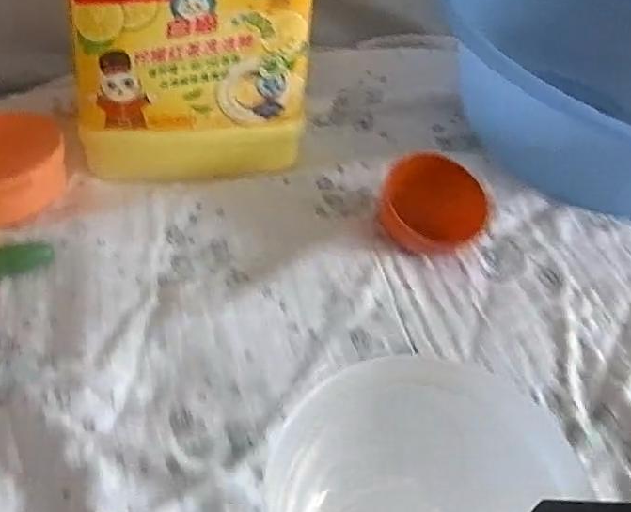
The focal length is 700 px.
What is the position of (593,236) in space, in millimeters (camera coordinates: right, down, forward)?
(193, -19, 461)

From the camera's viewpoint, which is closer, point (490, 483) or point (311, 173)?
point (490, 483)

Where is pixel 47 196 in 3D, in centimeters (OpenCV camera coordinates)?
(-17.0, -4.3, 42.7)

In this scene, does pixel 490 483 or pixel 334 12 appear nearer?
pixel 490 483

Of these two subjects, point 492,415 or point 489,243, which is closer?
point 492,415

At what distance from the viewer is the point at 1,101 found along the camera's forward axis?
1.734 ft

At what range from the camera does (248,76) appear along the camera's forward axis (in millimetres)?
428

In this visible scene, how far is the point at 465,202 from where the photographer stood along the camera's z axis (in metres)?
0.429

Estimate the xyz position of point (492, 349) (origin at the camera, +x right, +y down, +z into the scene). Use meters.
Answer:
(0.098, 0.050, 0.377)

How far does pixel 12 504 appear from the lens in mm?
277

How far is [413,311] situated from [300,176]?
0.138 meters

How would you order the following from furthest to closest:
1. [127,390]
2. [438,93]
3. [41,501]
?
[438,93]
[127,390]
[41,501]

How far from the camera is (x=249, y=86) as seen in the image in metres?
0.432

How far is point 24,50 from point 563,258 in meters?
0.451

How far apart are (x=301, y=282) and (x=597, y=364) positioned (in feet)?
0.577

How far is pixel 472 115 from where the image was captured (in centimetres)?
51.2

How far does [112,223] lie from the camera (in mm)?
421

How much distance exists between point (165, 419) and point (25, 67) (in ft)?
1.232

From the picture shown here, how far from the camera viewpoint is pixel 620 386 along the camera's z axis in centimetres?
36.1

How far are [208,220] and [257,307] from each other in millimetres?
82

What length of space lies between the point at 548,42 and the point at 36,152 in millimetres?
445

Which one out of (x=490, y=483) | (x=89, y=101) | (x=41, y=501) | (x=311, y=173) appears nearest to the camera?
(x=490, y=483)

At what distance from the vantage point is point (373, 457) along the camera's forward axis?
6.72 inches
